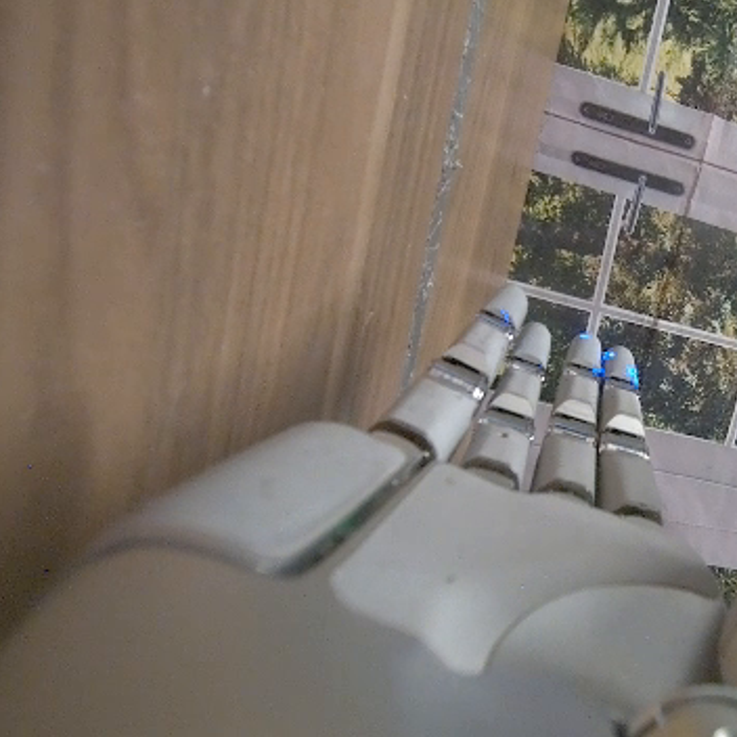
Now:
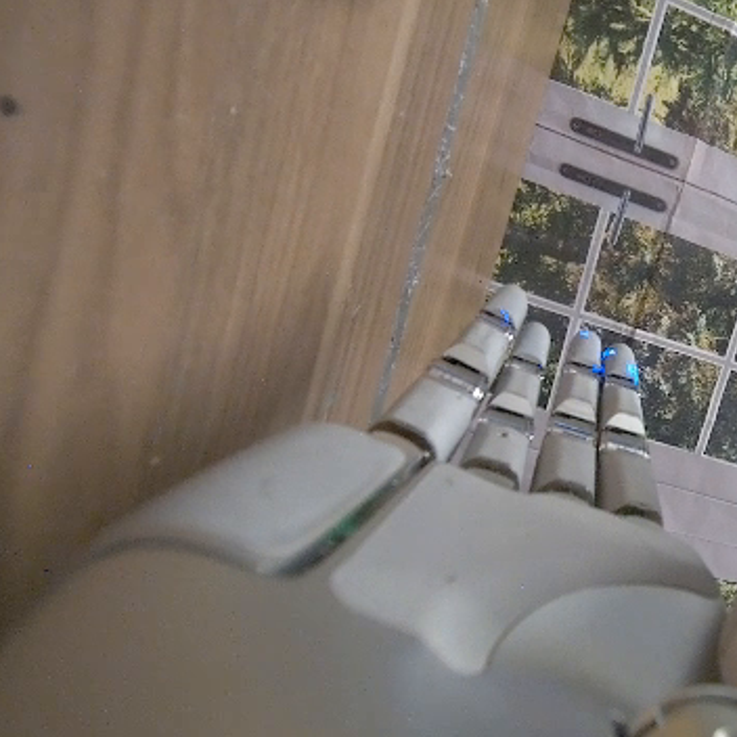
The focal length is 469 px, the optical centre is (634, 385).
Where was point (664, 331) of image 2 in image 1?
[688, 320]
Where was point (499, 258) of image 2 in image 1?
[514, 255]
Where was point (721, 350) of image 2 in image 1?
out of view
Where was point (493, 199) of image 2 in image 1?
[504, 195]
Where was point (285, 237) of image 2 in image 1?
[283, 241]
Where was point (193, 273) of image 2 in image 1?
[176, 286]
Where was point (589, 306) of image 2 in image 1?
[609, 299]
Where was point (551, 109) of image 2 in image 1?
[560, 95]
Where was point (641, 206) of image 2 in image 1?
[658, 190]
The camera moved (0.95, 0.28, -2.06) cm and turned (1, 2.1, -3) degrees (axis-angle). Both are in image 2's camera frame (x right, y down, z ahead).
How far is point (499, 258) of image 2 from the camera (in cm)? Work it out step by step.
Match in image 1: (514, 255)
Lens distortion: small, but non-square pixels can throw off triangulation
Depth by eye ≈ 52.8 cm
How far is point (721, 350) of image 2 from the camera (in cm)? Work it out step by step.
Match in image 1: out of view, so can't triangulate
Depth by eye ≈ 58.2 cm
